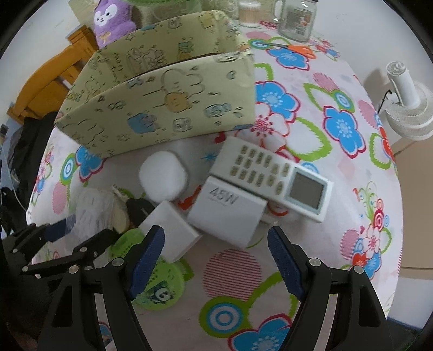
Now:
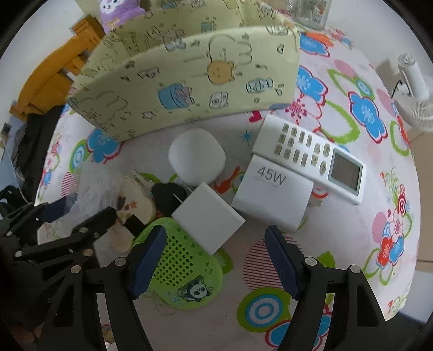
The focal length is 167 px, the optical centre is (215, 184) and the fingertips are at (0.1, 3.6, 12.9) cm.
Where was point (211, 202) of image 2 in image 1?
[170, 218]
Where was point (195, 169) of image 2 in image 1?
[158, 188]
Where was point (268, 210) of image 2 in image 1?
[219, 227]
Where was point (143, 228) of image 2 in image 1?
[119, 236]
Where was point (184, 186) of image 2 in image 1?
[151, 202]
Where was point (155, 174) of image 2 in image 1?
[130, 189]
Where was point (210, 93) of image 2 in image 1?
[172, 119]
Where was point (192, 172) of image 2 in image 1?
[156, 190]
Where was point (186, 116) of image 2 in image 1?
[156, 138]
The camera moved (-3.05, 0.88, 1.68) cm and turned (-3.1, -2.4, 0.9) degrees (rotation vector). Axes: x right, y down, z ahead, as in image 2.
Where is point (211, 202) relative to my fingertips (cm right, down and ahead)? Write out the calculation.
In image 1: (170, 218)
Lens distortion: small
With the camera's turn undone = (170, 218) rotated by (3.1, 2.4, -0.9) degrees = (178, 209)
Parallax in x = 178 - 211 = -33 px
Pixels from centre = 178 - 215 = -37 px
Depth = (focal length · move right - pixels from centre · move ahead) / parallax = (167 · (-3.05) - (-37) · 1.68) / (-33) = (-509.35 - (-62.16)) / (-33) = -447.19 / (-33) = 13.6 cm
Right of the camera = (x - centre x) · depth / focal length = (211 - 215) · 13.6 / 167 = -0.3 cm
Down from the camera = (y - centre y) · depth / focal length = (202 - 184) · 13.6 / 167 = 1.5 cm
Offset = (right, down, depth) - fingertips = (-0.3, 1.5, 13.6) - (0.1, 3.6, 12.9) = (-0.4, -2.1, 0.7) cm
Between the fingers? no
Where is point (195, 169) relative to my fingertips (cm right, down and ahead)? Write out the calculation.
In image 1: (158, 188)
Lens distortion: too large to triangulate
Depth ≈ 14.5 cm
Right of the camera = (x - centre x) · depth / focal length = (195 - 215) · 14.5 / 167 = -1.7 cm
Down from the camera = (y - centre y) · depth / focal length = (169 - 184) · 14.5 / 167 = -1.3 cm
Offset = (right, down, depth) - fingertips = (-1.7, -1.3, 14.5) - (0.1, 3.6, 12.9) = (-1.8, -4.9, 1.6) cm
Between the fingers? no
